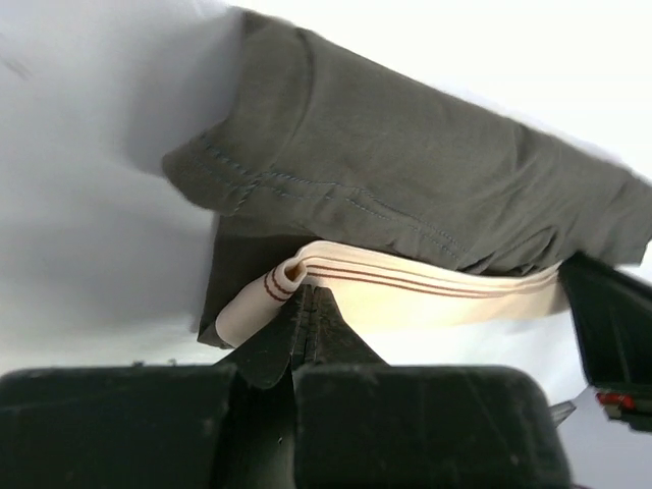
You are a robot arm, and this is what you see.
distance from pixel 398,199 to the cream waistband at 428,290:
7 cm
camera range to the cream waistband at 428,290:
20 cm
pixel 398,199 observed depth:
15 cm
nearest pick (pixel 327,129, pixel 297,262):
pixel 327,129
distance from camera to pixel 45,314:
11 cm
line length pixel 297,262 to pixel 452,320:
13 cm
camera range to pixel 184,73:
9 cm
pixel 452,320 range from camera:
23 cm
